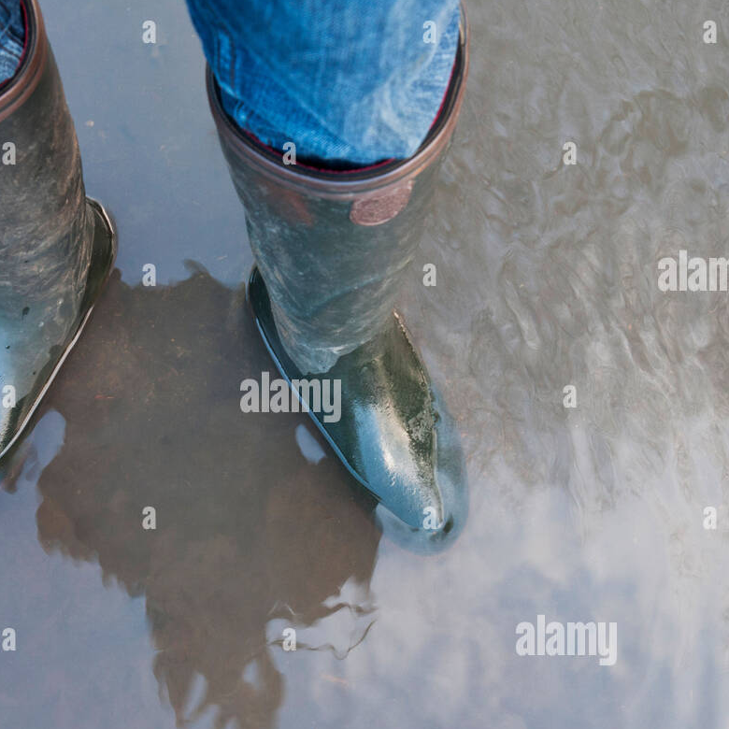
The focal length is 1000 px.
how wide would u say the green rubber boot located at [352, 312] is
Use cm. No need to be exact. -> 11 centimeters.
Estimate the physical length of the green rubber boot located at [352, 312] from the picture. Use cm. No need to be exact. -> 37 centimeters.
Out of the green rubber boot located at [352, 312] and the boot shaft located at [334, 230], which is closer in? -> The boot shaft.
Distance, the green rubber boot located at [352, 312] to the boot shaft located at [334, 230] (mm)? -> 106 millimeters.
